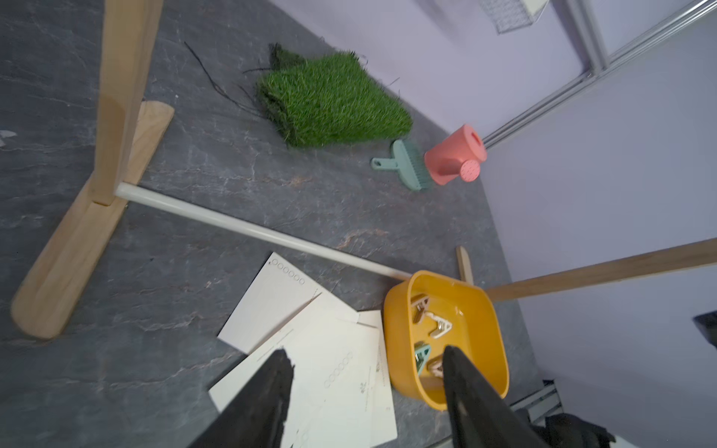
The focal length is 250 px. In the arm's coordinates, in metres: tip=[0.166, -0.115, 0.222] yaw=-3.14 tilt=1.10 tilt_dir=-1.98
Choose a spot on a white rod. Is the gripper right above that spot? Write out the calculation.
White rod: at (130, 192)
Spot straight below the gripper: (227, 362)
Gap right in the image: about -0.114 m
Gap up in the image: about 0.128 m
Image right, in the arm's axes = (cos(yaw), sin(yaw)) = (cos(-3.14), sin(-3.14)) = (-1.000, -0.002)
Image up, in the arm's axes = (-sin(yaw), cos(yaw)) = (0.002, -1.000)
Move = gap right * image right + gap up * image up = -0.114 * (-1.000, -0.002) + 0.128 * (0.002, -1.000) = (0.114, -0.128) m
Target = tip + move = (0.166, -0.115) + (0.114, -0.128) = (0.280, -0.243) m
Distance to move = sqrt(0.114^2 + (-0.128)^2) = 0.171 m
Lined up (within 0.02 m)? 0.171 >= 0.02, so no
